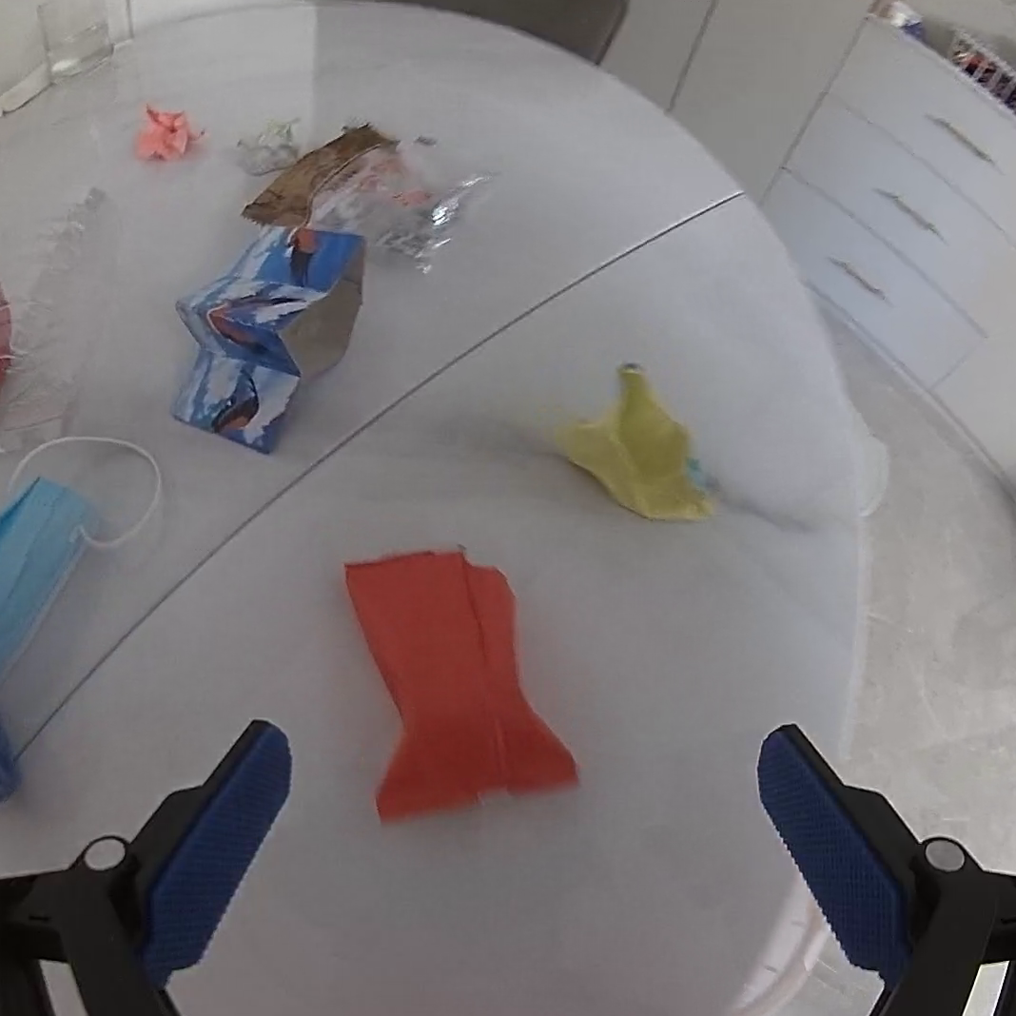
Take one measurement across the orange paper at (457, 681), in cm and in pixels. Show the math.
Physical size ≈ 7.4 cm
Endpoints: (434, 552), (479, 800)
Size in the image = √((479 - 434)² + (800 - 552)²) = 252 px
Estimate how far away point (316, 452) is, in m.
0.196
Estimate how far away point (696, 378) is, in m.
0.246
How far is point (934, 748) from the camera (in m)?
1.037
